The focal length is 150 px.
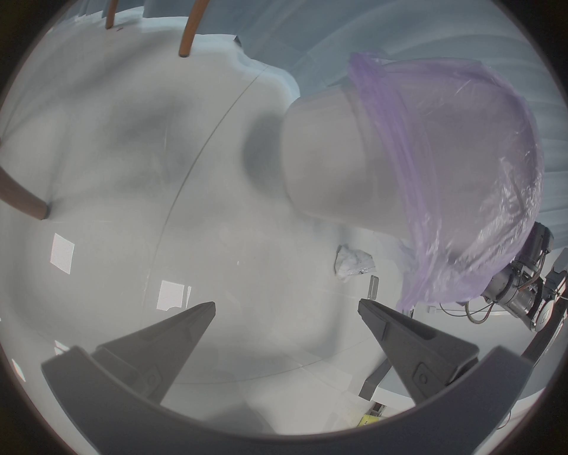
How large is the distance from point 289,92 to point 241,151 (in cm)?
31.9

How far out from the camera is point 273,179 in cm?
34.0

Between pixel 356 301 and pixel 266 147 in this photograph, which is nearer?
pixel 266 147

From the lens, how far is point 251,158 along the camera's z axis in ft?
1.004

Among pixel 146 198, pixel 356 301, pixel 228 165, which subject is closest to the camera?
pixel 146 198

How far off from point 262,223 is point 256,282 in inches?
4.71

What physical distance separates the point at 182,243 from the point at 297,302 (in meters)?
0.293

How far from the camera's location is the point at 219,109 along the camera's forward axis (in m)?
0.259

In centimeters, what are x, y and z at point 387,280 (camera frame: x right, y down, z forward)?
(66.4, 33.4, 84.4)

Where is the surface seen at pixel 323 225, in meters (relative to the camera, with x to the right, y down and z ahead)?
(0.115, -0.007, 0.441)

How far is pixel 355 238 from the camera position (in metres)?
0.565

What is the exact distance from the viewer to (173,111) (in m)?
0.203

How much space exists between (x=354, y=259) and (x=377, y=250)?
0.390 metres

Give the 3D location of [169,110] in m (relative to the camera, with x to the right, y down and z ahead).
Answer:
(-0.212, -0.217, 0.197)

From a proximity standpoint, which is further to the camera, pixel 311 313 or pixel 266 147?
pixel 311 313

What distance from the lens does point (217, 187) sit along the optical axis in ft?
0.853

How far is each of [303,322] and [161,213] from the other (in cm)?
40.8

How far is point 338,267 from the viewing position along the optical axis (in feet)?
1.457

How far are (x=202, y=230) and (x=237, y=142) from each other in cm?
19.1

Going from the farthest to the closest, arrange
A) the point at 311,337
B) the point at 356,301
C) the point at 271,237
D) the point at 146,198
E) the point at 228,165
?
the point at 356,301
the point at 311,337
the point at 271,237
the point at 228,165
the point at 146,198

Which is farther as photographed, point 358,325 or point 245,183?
point 358,325

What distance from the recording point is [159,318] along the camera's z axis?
18.1 cm

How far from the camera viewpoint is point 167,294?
196mm
